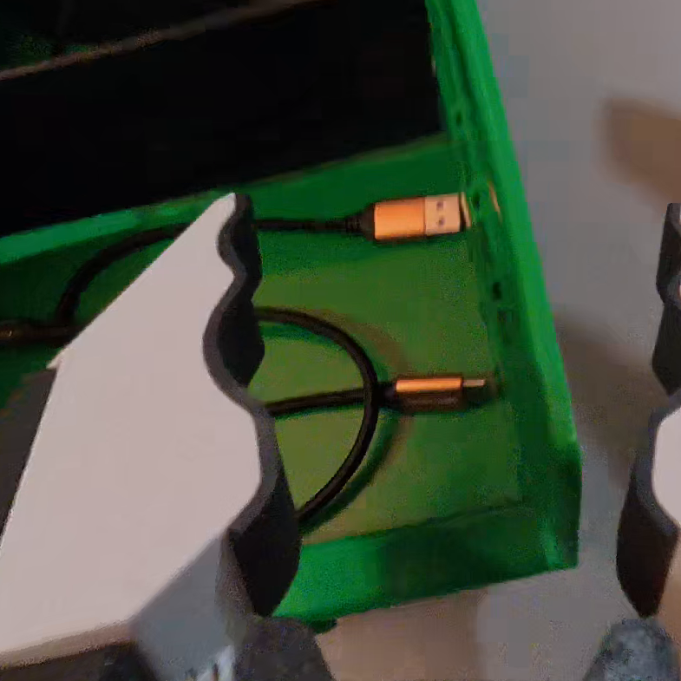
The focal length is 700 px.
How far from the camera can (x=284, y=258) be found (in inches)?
10.06

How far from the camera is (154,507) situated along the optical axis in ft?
0.26

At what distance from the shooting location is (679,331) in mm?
95

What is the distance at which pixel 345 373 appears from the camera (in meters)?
0.23

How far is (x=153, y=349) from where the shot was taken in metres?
0.10

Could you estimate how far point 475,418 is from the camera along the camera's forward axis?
21.8 cm

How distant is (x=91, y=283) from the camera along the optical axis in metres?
0.28

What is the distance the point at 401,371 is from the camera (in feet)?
0.75

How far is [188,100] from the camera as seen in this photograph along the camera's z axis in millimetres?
217
